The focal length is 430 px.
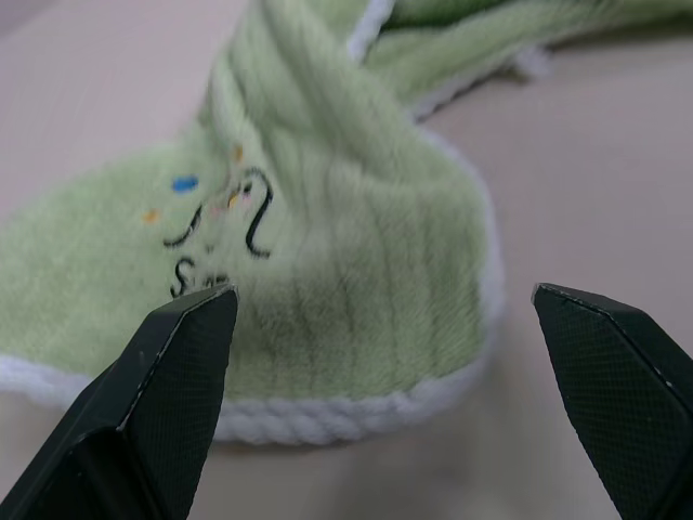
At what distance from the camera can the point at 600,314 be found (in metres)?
0.076

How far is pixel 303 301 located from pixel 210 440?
0.047 metres

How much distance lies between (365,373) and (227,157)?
9.9cm

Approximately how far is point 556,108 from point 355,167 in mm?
76

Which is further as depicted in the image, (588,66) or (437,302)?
(588,66)

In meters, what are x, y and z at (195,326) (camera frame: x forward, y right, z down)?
(0.078, -0.028, 0.012)

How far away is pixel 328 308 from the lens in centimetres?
11.8

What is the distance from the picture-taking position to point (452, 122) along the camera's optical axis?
0.156 meters

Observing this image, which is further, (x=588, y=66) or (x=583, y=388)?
(x=588, y=66)

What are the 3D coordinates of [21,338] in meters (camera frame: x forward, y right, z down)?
(0.134, -0.103, 0.024)

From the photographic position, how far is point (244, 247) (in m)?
0.137

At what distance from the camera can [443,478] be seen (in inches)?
3.95

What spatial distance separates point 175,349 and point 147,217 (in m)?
0.116

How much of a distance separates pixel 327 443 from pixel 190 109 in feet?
0.560

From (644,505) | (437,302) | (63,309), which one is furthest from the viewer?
(63,309)

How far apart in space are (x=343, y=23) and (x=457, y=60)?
0.052 meters

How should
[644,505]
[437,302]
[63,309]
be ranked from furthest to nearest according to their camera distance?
[63,309], [437,302], [644,505]

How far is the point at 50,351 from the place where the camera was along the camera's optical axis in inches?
5.29

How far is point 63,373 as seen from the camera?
131 mm

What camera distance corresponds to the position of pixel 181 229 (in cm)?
16.2

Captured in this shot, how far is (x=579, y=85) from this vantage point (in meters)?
0.149

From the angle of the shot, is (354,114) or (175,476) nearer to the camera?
(175,476)

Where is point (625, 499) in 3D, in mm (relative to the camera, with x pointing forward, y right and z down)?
(68, 45, 39)
